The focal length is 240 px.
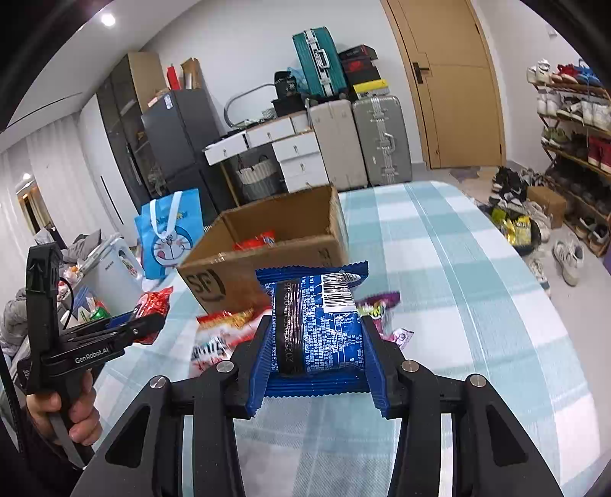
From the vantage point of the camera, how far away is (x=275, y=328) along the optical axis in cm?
12.7

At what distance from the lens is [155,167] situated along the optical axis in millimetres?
2127

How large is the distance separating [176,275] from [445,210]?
64.9 cm

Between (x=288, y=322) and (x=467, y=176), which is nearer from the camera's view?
(x=288, y=322)

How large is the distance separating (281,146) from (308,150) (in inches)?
9.45

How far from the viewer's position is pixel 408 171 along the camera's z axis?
1.723 m

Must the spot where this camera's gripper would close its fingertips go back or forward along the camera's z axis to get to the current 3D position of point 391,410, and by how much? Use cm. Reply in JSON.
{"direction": "back", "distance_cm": 6.7}

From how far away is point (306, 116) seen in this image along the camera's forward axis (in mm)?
1652

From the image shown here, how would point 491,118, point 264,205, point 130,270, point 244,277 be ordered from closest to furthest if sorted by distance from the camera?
1. point 244,277
2. point 264,205
3. point 130,270
4. point 491,118

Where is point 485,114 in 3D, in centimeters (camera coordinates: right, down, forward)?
(174.7, -154.3, 155.8)

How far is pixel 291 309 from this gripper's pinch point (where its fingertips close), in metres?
0.019

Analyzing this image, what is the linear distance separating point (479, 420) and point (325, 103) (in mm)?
2030

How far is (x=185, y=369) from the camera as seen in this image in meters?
0.276

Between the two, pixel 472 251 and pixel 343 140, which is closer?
pixel 472 251

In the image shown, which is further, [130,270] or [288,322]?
[130,270]

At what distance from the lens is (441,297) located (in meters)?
0.263

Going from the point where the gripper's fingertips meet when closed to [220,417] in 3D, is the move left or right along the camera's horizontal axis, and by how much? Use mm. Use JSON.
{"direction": "left", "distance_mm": 29}

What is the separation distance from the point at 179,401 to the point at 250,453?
0.171 metres

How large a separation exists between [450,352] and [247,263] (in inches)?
9.41

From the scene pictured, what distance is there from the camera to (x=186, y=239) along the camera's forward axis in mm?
687

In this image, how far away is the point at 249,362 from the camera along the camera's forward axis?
0.082 meters

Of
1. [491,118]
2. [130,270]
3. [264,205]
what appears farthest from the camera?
[491,118]

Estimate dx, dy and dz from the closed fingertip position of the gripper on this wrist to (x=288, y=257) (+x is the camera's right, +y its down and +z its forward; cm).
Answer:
(-3.0, -4.4, 11.4)

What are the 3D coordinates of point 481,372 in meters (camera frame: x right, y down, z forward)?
(0.161, 0.106, 0.168)

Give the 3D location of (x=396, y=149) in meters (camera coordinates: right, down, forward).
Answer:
(0.631, -0.906, 1.623)

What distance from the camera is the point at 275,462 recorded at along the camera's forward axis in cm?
15.5

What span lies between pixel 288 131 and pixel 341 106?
49.1cm
